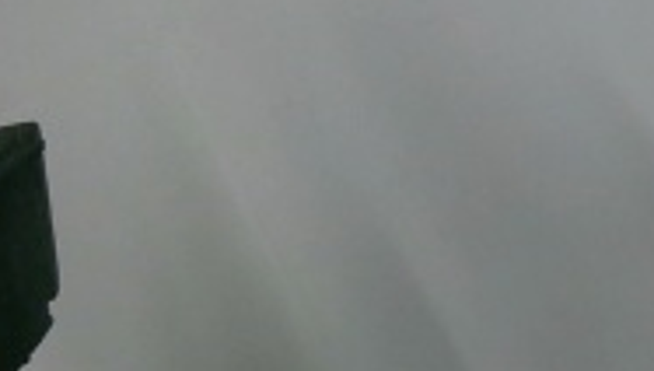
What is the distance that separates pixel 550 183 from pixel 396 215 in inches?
1.37

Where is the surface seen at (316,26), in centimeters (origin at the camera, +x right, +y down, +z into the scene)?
(-0.2, -3.7, 17.6)

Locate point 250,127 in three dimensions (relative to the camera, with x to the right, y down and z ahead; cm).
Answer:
(-1.7, -1.3, 16.6)

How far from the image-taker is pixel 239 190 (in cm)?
16.1

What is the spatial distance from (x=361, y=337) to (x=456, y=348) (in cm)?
1.9

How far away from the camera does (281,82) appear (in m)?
0.17

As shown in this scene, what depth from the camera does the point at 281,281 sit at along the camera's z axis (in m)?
0.16

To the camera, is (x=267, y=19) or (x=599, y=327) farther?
(x=267, y=19)

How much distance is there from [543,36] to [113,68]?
0.10 m

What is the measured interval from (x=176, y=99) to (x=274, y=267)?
43 millimetres

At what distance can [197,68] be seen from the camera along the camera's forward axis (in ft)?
0.56

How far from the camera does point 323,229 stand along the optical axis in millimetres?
159

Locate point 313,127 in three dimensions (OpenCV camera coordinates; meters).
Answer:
(-0.003, -0.013, 0.167)

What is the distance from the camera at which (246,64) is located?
172 millimetres

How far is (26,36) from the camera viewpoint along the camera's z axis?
17.2 centimetres

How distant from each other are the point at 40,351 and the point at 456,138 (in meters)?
0.09

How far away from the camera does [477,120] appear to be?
0.555 ft

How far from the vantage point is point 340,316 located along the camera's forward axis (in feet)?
0.50

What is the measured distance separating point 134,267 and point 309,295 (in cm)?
3.5
